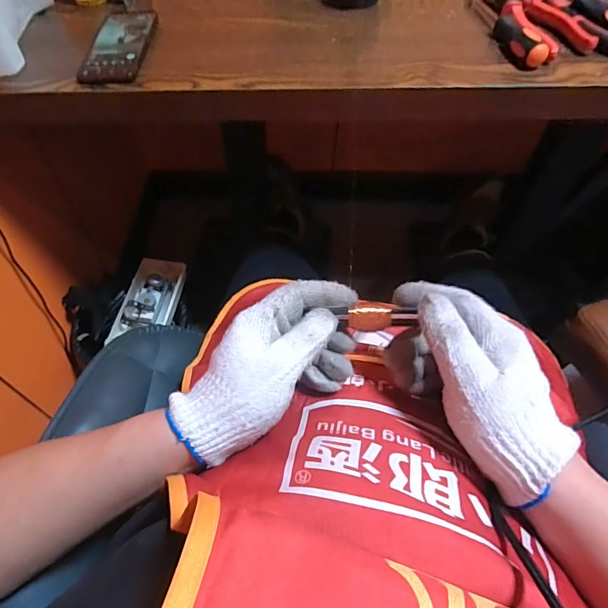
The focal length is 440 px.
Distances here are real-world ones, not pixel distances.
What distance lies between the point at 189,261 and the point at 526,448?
1.263m

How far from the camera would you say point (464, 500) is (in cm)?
28.0

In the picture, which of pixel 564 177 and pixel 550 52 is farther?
pixel 564 177

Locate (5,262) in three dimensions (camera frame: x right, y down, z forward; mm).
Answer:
(-493, -67, 683)

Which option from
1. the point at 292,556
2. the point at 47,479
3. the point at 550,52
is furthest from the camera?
the point at 550,52

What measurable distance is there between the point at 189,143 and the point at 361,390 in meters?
1.099

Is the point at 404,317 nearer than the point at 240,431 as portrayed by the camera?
No

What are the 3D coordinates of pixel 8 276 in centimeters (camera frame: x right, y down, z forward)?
(-49.6, -4.4, 69.3)

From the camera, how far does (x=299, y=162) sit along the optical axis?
1.348m

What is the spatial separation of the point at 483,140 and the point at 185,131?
784mm

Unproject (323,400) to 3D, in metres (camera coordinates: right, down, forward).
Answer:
(0.014, 0.079, 0.353)

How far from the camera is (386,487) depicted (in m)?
0.261

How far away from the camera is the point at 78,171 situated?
89.2cm

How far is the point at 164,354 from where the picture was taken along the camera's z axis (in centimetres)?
57.0

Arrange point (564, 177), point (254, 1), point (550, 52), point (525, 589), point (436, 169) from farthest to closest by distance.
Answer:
1. point (436, 169)
2. point (564, 177)
3. point (254, 1)
4. point (550, 52)
5. point (525, 589)

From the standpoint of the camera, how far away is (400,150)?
131.0cm

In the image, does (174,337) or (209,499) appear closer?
(209,499)

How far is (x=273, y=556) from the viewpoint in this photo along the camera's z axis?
182 millimetres

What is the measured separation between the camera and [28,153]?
2.457 ft

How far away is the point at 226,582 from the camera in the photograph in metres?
0.167

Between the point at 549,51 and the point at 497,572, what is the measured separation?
54.4cm

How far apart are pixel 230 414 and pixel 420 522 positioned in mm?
134

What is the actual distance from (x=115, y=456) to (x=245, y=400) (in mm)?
103
